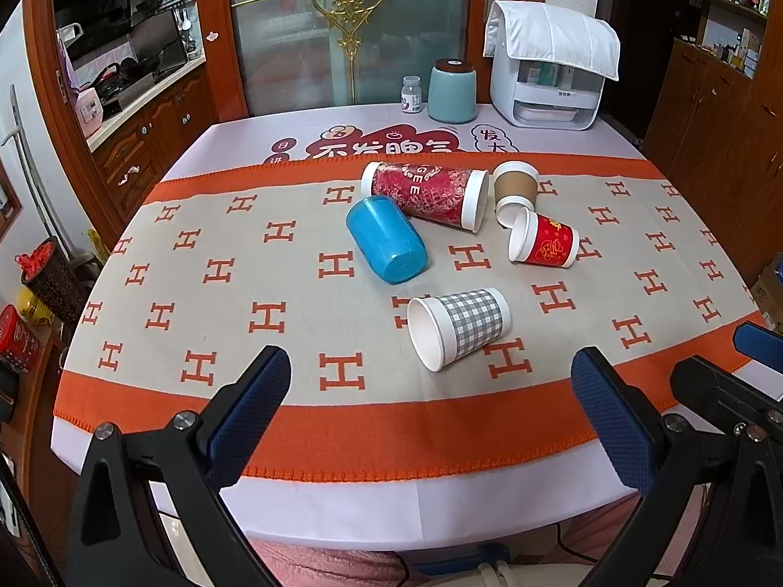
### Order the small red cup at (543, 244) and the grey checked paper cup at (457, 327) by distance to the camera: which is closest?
The grey checked paper cup sits closer.

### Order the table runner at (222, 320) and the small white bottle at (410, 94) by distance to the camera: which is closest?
The table runner sits closer.

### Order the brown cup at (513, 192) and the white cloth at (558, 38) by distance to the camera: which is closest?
The brown cup sits closer.

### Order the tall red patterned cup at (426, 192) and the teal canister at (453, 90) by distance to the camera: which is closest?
The tall red patterned cup sits closer.

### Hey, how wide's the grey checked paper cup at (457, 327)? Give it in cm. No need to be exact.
6 cm or so.

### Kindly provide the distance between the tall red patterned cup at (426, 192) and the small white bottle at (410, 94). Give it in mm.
About 426 mm, straight-line.

